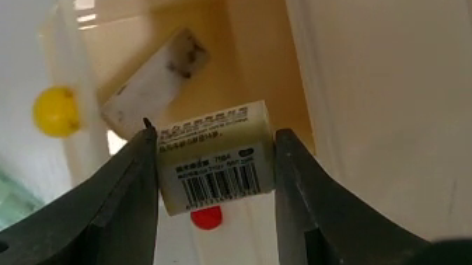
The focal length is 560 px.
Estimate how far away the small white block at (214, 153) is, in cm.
13.8
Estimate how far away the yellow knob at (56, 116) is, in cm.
20.5
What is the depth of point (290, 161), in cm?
11.6
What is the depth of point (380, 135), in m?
0.171
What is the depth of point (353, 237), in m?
0.076
